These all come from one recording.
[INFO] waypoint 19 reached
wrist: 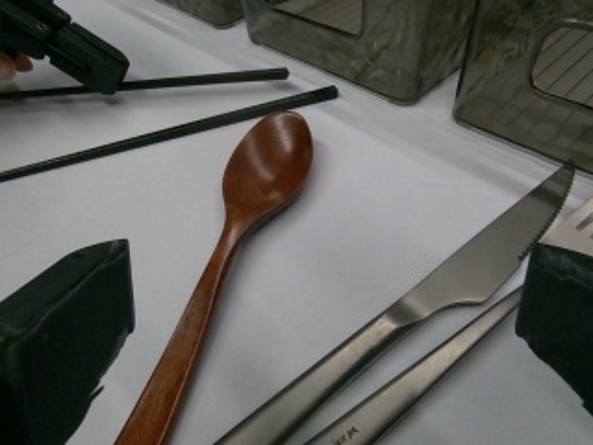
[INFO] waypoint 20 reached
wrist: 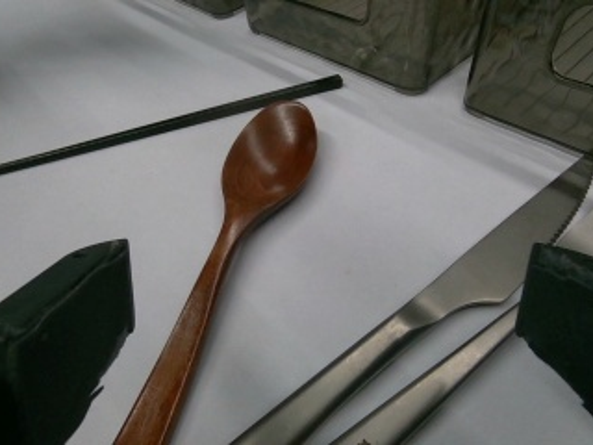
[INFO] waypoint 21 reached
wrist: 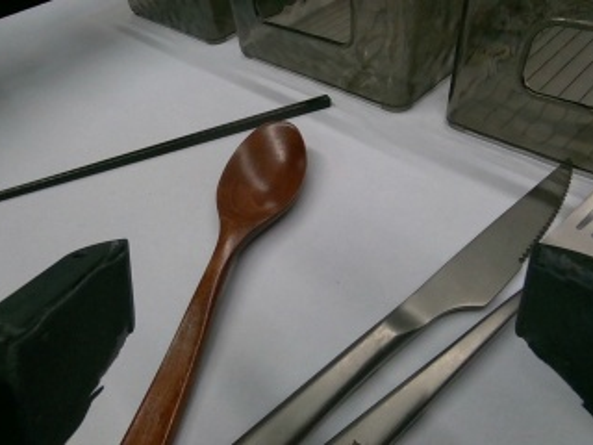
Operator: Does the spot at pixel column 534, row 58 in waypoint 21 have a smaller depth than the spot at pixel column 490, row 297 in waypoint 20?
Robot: No
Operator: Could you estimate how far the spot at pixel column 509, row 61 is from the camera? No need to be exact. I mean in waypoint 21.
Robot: Approximately 180 millimeters
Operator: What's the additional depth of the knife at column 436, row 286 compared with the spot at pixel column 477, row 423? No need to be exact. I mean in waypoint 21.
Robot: Approximately 31 millimeters
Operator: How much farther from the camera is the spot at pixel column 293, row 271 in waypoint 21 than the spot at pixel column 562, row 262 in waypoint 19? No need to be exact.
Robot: 89 millimeters
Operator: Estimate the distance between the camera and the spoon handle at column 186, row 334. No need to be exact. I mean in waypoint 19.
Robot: Approximately 146 millimeters
